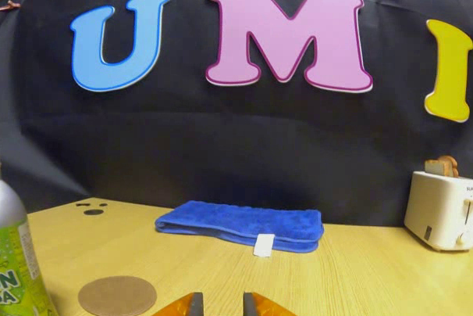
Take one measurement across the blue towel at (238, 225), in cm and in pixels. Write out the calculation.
True span: about 35.0 cm
Endpoints: (157, 219), (322, 232)
Apparent span = sqrt((322 - 157)^2 + (232 - 219)^2) = 166 px
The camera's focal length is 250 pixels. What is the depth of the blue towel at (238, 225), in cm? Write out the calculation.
Distance from the camera = focal length * true span / apparent span = 250 * 35.0 / 166 = 52.7 cm
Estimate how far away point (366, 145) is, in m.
0.51
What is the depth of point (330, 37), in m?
0.43
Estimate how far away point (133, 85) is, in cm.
59.2
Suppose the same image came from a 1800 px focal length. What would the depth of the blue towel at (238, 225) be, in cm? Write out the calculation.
Distance from the camera = focal length * true span / apparent span = 1800 * 35.0 / 166 = 379.5 cm
